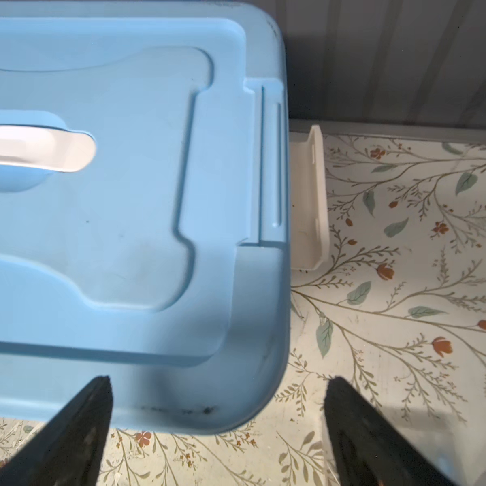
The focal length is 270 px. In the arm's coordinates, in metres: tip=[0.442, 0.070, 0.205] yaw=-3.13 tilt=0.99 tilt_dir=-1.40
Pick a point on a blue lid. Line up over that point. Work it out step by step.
Blue lid: pixel (32, 274)
Where the gripper would land: (220, 392)
Error right in the picture ≈ -0.089 m
Error up in the picture ≈ 0.048 m
Picture right, in the arm's axes = (cos(yaw), sin(yaw)) = (cos(-3.13), sin(-3.13)) = (-1.000, -0.012)
Picture up, in the arm's axes = (-sin(yaw), cos(yaw)) = (0.012, -1.000)
Move = error right · picture right + error up · picture up = -0.089 · (-1.000, -0.012) + 0.048 · (0.012, -1.000) = (0.090, -0.047) m
New position = tip + move = (0.442, 0.070) + (0.090, -0.047) = (0.532, 0.023) m
Length of the move = √(0.090² + (-0.047)²) = 0.102 m
Lined up before the move (within 0.02 m)? 0.102 ≥ 0.02, so no
